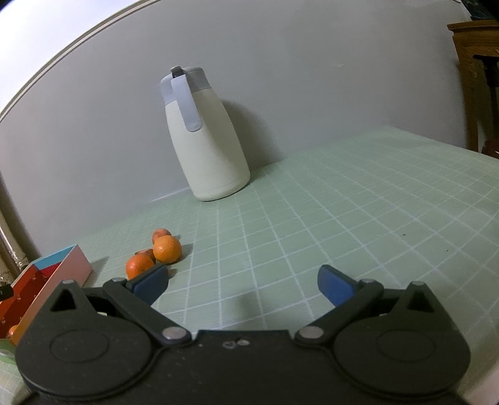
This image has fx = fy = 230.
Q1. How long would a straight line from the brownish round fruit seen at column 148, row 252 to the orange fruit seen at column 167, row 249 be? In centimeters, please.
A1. approx 3.2 cm

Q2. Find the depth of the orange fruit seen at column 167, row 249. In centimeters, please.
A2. Somewhere near 28.3 cm.

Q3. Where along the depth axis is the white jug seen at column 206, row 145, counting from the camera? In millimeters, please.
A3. It's about 403 mm away.

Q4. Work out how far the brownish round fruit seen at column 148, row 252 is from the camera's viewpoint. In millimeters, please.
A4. Approximately 291 mm.

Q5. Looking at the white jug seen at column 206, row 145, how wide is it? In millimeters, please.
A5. The white jug seen at column 206, row 145: about 118 mm.

